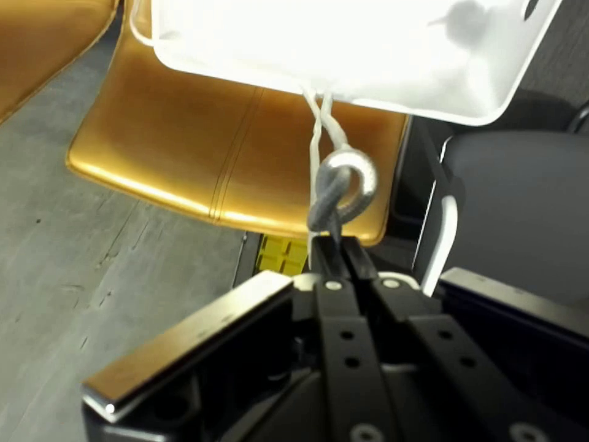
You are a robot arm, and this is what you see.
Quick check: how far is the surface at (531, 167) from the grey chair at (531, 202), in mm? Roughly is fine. Roughly 90 mm.
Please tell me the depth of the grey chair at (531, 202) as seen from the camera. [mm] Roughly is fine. Roughly 1049 mm.
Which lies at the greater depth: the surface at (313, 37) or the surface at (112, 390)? The surface at (313, 37) lies farther out.
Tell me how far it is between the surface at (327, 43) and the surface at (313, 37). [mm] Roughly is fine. Around 20 mm, point to point.
